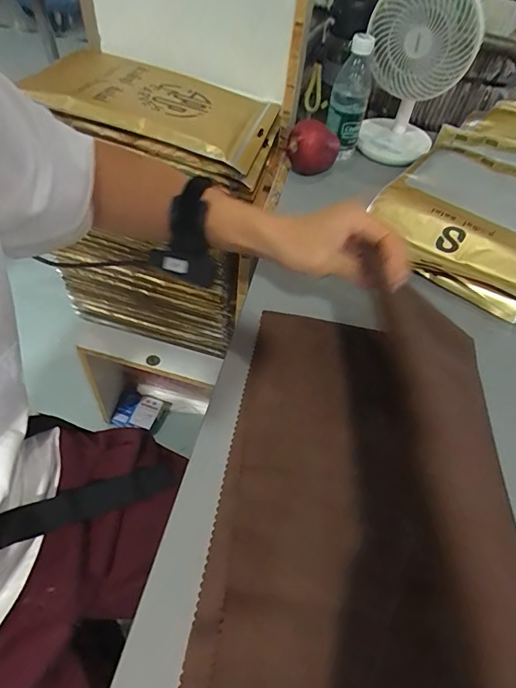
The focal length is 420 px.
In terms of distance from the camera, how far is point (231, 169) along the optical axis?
0.579 meters

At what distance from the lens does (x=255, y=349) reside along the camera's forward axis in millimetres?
465

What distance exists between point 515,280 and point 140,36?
69.1cm

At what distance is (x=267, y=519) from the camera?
35.5 centimetres

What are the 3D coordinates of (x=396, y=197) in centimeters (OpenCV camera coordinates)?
(20.3, -21.5, 62.0)

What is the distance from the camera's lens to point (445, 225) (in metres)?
0.588

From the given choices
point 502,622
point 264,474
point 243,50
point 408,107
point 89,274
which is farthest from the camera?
point 89,274

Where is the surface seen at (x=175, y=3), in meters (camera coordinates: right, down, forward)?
(-0.126, -0.523, 0.649)

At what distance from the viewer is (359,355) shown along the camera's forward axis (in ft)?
1.510

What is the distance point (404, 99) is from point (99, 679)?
88.9 centimetres

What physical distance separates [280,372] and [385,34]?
21.02 inches

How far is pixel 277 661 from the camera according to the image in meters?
0.292

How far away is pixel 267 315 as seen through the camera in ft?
1.591

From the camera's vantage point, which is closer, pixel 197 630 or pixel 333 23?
pixel 197 630

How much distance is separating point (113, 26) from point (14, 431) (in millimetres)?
678

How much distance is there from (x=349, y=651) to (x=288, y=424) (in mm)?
184

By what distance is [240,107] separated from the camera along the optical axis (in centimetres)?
68.2

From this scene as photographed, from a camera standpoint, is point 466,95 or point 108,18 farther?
point 466,95

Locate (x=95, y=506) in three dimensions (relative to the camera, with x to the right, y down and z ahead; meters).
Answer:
(-0.172, 0.172, 0.447)

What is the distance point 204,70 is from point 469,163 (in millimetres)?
473

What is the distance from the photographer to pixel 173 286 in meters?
0.787

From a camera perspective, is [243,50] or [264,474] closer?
[264,474]

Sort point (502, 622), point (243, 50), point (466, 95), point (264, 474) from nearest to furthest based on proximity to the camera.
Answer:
point (502, 622) → point (264, 474) → point (243, 50) → point (466, 95)
